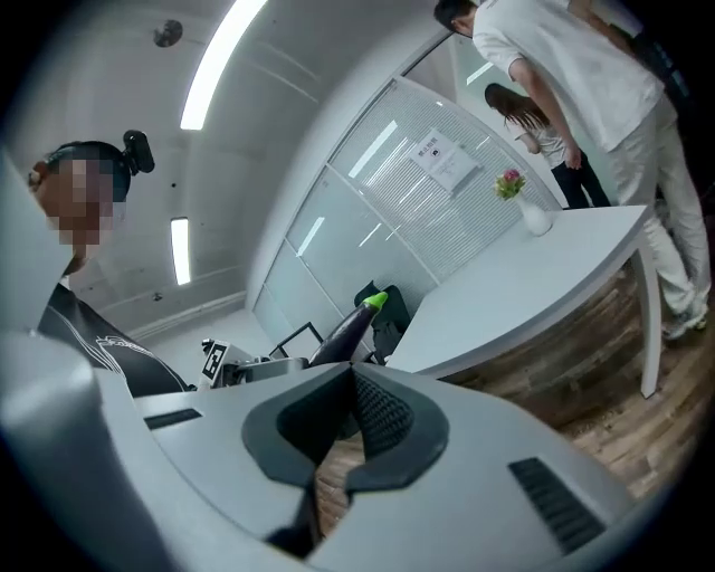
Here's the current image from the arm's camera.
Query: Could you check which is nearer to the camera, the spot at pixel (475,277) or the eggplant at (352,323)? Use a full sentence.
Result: Between the spot at pixel (475,277) and the eggplant at (352,323), the lens is nearest to the eggplant at (352,323).
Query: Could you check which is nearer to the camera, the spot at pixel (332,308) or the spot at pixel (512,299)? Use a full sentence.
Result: Between the spot at pixel (332,308) and the spot at pixel (512,299), the lens is nearest to the spot at pixel (512,299).
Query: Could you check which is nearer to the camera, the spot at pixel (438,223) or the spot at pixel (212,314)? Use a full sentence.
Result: Between the spot at pixel (438,223) and the spot at pixel (212,314), the lens is nearest to the spot at pixel (438,223).
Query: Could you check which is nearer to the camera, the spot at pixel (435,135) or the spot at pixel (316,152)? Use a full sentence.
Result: Between the spot at pixel (435,135) and the spot at pixel (316,152), the lens is nearest to the spot at pixel (435,135).
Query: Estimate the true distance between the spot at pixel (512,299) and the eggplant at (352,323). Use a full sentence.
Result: The eggplant at (352,323) lies at a distance from the spot at pixel (512,299) of about 517 millimeters.
